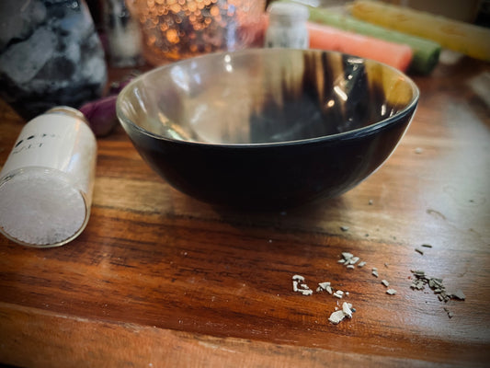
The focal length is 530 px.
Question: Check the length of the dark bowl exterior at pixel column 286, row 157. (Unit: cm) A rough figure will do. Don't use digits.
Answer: twelve centimetres

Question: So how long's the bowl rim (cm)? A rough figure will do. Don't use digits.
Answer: thirteen centimetres

